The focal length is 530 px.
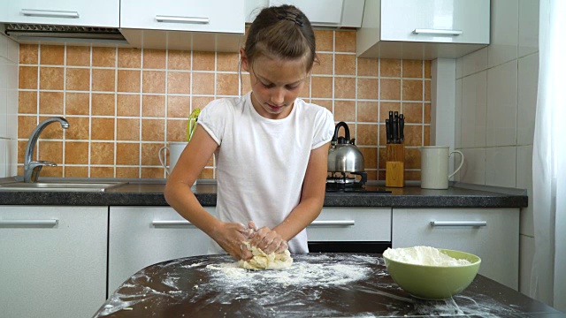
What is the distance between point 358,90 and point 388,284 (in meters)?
1.68

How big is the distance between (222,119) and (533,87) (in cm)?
118

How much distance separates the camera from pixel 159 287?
90 cm

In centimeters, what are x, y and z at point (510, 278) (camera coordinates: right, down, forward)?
(85, 45, 197)

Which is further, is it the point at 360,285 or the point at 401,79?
the point at 401,79

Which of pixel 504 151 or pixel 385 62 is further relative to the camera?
pixel 385 62

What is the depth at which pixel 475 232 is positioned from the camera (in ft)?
6.40

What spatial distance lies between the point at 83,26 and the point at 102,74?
0.29 metres

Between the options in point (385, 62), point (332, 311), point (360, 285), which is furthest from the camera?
point (385, 62)

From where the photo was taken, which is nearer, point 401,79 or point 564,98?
point 564,98

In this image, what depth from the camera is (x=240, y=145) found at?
4.67 ft

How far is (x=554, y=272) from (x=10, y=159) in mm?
2174

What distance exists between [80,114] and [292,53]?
1485mm

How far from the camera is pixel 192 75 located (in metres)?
2.42

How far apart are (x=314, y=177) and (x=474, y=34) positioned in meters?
1.20

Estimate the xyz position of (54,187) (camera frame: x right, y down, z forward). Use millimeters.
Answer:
(-908, 114, 2086)

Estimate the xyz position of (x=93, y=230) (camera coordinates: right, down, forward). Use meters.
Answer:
(-0.64, 0.24, 1.77)

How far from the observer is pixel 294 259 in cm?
117

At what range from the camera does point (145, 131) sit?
2.40m

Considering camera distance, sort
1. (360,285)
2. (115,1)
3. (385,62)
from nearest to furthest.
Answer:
1. (360,285)
2. (115,1)
3. (385,62)

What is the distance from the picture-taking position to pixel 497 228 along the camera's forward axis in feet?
6.42

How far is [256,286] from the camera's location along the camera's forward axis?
923 mm

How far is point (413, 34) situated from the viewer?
218 cm
